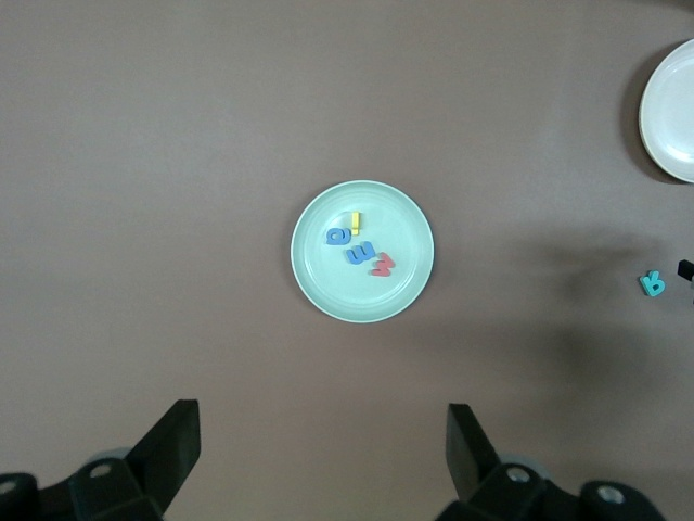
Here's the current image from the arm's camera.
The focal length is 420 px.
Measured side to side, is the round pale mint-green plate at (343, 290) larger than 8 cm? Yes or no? Yes
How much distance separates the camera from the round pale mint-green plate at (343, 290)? 61.3 cm
